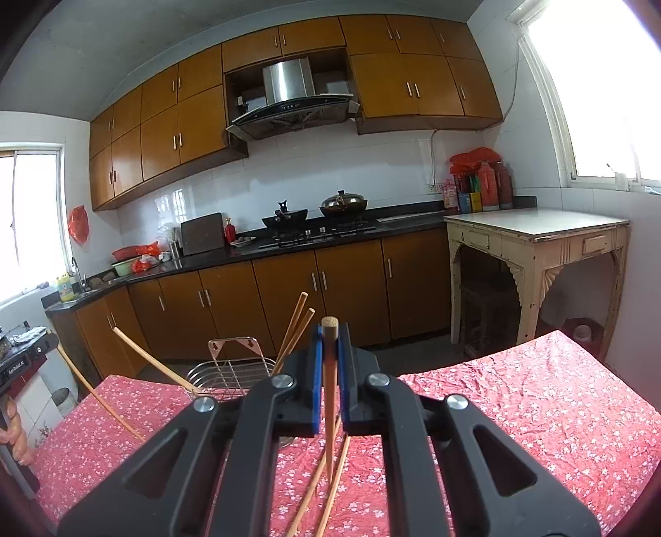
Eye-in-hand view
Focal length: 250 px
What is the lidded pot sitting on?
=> The lidded pot is on the gas stove on the dark countertop.
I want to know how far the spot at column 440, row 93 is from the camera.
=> 133 cm
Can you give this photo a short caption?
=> A gripper holds a wooden stick above a floral-covered table in a kitchen with brown cabinets.
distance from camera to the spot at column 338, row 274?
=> 145 cm
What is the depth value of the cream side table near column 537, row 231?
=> 58 cm
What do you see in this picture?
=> Your gripper is holding a wooden stick over a table with a pink-red floral cover, a wire rack and more sticks, in a kitchen with brown cabinets, a stove, a range hood and a cream side table.
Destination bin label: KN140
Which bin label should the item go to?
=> KN140
